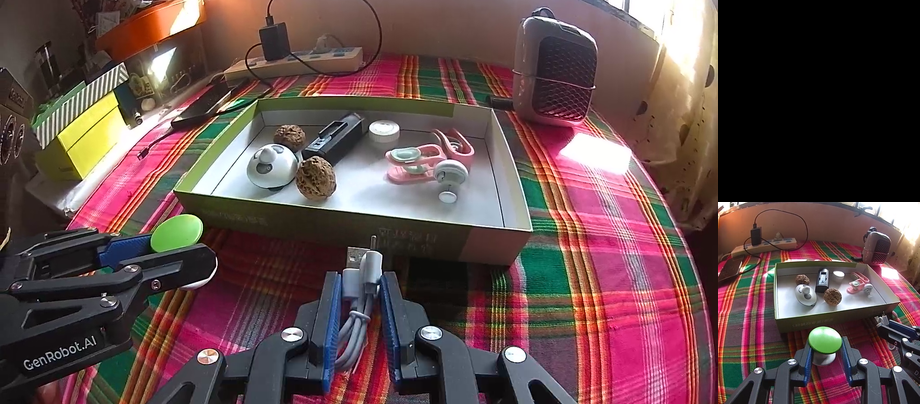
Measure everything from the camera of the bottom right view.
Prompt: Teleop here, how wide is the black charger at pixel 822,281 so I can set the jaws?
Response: 2.3 cm

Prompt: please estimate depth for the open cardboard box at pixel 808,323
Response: 15.5 cm

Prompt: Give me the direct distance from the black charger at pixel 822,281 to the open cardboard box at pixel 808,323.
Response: 10.0 cm

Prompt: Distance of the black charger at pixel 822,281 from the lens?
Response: 21.7 cm

